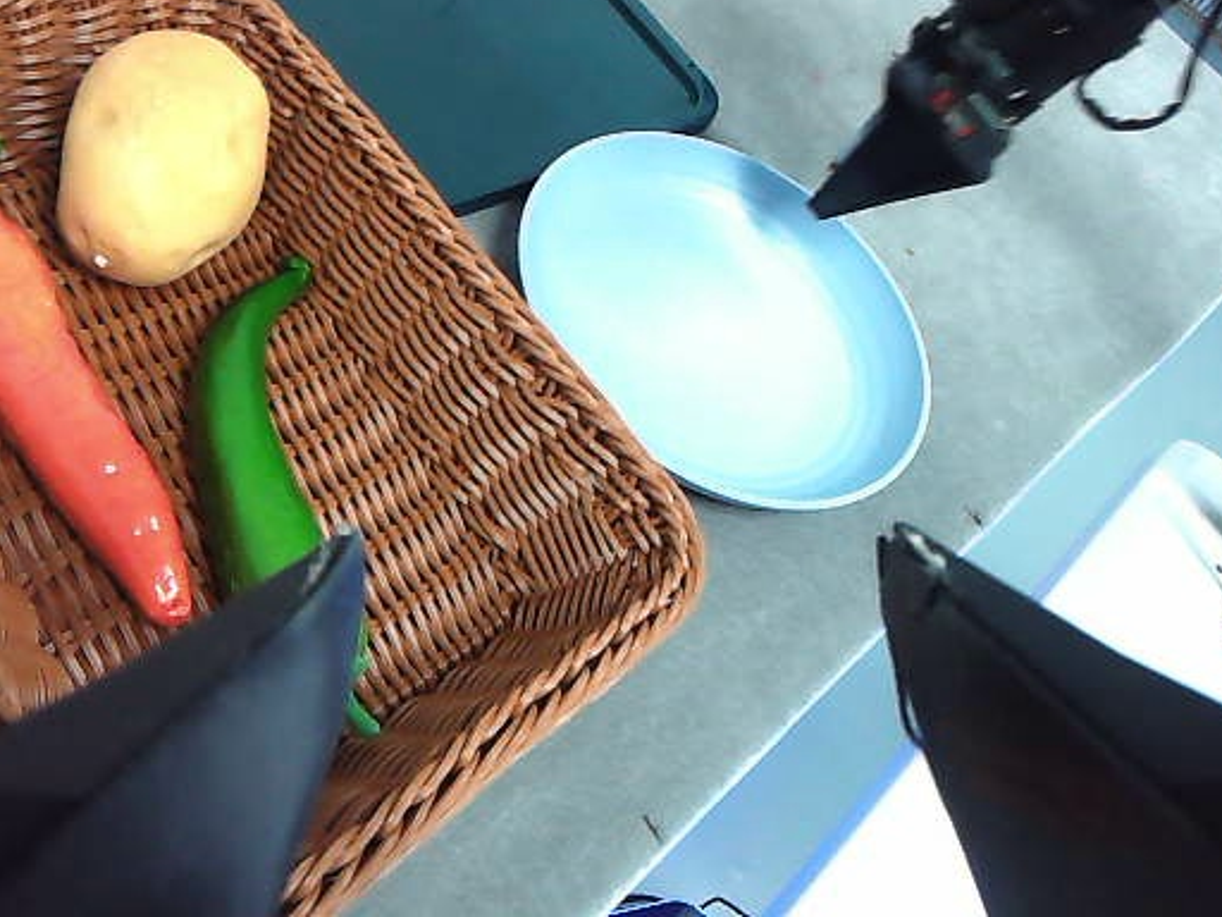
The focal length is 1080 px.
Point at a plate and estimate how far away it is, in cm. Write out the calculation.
Location: (800, 450)
Opposite edges: (588, 142), (875, 490)
Apparent span = sqrt((875 - 588)**2 + (490 - 142)**2) = 451 px
Actual span ~ 20.0 cm
Distance = focal length * actual span / apparent span = 1080 * 20.0 / 451 = 47.9 cm
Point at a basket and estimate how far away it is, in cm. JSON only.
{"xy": [490, 464], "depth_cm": 36.3}
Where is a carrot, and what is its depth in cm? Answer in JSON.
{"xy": [36, 407], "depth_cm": 29.3}
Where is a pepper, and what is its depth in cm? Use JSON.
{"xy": [258, 478], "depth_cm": 31.0}
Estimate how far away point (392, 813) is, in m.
0.248
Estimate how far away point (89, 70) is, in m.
0.348
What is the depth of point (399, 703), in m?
0.317
